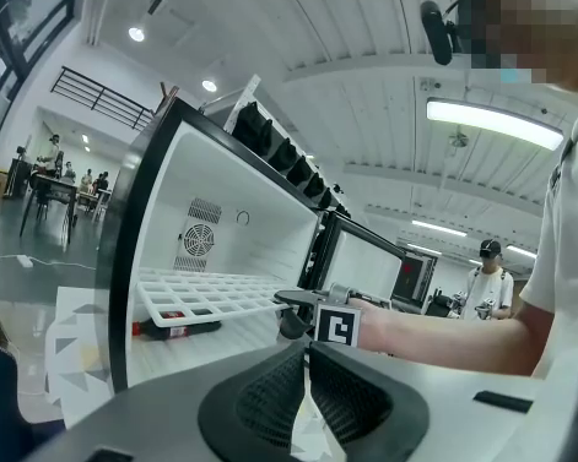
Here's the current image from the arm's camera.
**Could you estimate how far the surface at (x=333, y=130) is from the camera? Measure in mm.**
2604 mm

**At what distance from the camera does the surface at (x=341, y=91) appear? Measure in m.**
1.826 m

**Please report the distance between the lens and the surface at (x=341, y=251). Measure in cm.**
48.0 cm

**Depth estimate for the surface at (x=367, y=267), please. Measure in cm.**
53.6 cm

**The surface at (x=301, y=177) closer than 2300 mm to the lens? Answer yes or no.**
yes

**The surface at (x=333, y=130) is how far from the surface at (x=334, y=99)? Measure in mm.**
623 mm

